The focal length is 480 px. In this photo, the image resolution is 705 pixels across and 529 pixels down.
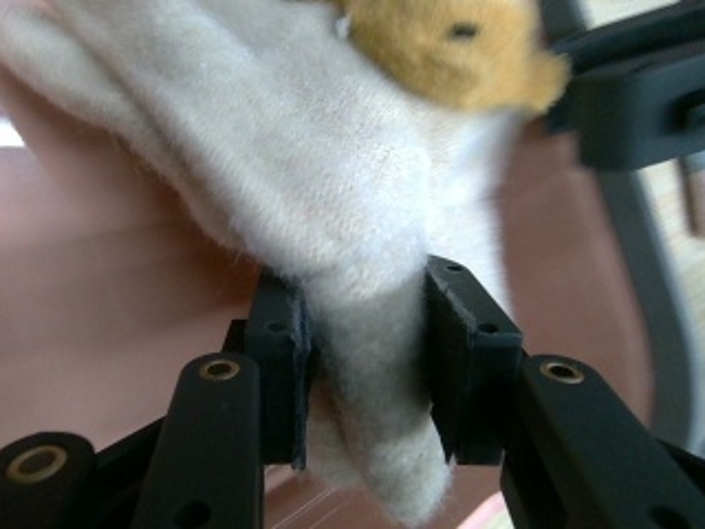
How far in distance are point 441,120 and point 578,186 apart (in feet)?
0.242

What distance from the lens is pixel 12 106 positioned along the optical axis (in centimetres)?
13.1

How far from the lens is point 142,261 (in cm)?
14.7

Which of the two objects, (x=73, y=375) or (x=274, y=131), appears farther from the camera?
(x=73, y=375)

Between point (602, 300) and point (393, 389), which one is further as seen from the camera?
point (602, 300)

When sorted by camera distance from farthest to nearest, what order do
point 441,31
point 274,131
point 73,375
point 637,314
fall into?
point 637,314
point 73,375
point 441,31
point 274,131

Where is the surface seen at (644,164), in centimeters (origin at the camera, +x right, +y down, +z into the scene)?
(6.5, -2.2, 11.1)

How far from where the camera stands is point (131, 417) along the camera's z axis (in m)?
0.138

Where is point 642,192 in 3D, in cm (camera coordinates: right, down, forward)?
(8.3, -2.1, 14.3)

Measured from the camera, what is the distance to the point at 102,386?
13.5 centimetres

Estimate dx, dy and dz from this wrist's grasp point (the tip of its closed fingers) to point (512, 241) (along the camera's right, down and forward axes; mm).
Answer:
(54, -16, 59)

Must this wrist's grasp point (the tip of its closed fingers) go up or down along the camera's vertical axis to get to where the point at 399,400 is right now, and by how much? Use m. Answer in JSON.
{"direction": "down", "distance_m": 0.018}

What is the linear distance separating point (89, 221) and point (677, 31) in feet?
0.552

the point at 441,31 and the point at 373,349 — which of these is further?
the point at 441,31

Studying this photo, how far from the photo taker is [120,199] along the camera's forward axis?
0.477 ft

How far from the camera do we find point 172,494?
1.81 inches

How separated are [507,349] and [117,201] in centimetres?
12.6

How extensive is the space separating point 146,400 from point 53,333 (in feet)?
0.108

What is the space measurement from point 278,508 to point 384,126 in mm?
133

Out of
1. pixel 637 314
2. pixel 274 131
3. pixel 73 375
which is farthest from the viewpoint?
pixel 637 314

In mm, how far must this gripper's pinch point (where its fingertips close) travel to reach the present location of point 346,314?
29

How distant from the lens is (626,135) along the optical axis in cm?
10.7

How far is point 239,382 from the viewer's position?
6.5cm

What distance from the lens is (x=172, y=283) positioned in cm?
15.2

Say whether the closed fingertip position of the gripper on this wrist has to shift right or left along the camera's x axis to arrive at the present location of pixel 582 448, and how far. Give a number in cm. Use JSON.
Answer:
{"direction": "right", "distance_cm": 2.3}

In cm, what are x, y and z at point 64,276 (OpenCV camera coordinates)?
(-8.4, 0.4, 13.3)

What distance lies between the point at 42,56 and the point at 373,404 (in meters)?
0.095
